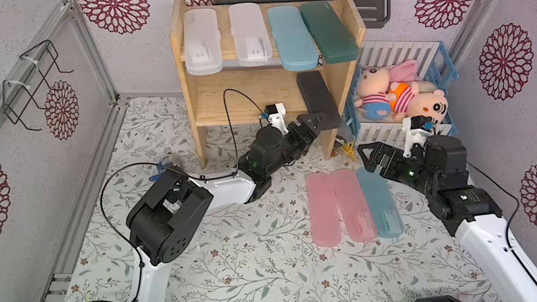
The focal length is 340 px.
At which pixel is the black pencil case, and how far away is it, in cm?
(323, 112), 83.7 cm
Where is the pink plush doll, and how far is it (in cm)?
(376, 96), 105.4 cm
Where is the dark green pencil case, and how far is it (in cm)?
(335, 44), 71.3 cm
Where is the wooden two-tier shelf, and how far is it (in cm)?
(345, 4), 77.3 cm
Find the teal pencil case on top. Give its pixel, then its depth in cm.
(297, 52), 70.3 cm
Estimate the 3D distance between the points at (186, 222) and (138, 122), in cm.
73.8
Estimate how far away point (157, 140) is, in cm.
111.5
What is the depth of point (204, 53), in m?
0.693
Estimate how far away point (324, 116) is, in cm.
83.0
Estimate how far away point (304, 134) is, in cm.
77.8
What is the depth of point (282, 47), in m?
0.715
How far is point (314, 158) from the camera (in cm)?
107.2
